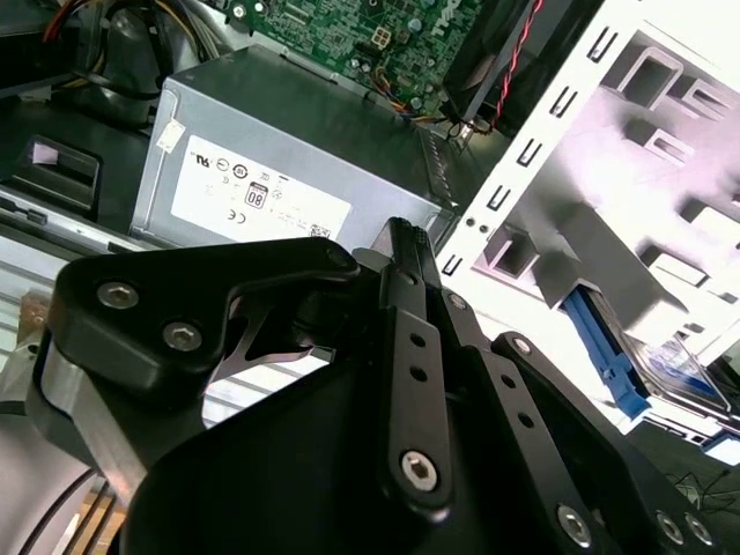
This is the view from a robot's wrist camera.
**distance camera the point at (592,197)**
367 millimeters, roughly.

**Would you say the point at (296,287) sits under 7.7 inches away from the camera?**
Yes.

